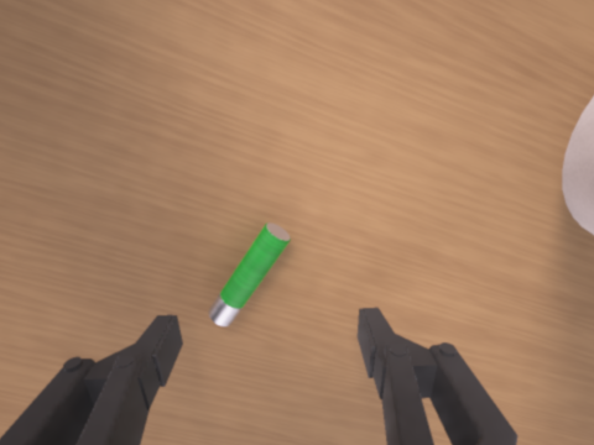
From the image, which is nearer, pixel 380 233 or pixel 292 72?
pixel 292 72

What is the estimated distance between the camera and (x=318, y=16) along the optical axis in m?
0.089

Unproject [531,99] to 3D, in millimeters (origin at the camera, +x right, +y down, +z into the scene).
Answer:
(73, -38, 98)

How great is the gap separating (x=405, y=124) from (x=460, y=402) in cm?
8.1

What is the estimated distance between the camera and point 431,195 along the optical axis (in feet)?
0.363

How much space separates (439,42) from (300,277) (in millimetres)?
90

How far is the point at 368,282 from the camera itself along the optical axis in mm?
125

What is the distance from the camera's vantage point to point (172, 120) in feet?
0.329

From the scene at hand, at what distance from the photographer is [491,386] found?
5.88 inches

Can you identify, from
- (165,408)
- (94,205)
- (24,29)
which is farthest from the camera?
(165,408)

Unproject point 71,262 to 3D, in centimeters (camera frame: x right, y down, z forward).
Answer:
(-8.6, 1.5, 12.1)

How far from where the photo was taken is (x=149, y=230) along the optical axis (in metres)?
0.116

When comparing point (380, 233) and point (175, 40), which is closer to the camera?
point (175, 40)

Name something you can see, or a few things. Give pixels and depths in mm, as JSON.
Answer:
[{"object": "battery", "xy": [249, 273], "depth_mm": 111}]

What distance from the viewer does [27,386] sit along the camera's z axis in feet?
0.483

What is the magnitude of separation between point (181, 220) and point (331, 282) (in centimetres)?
6.1

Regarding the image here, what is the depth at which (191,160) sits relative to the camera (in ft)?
0.346

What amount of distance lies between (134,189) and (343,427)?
15.1 centimetres
